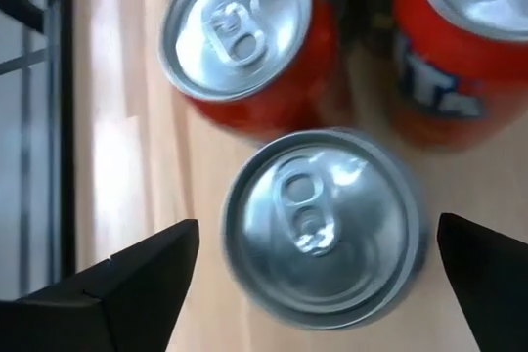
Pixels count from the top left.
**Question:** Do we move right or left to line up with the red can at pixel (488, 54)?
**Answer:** The answer is right.

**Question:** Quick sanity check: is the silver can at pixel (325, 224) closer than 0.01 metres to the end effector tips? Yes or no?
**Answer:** no

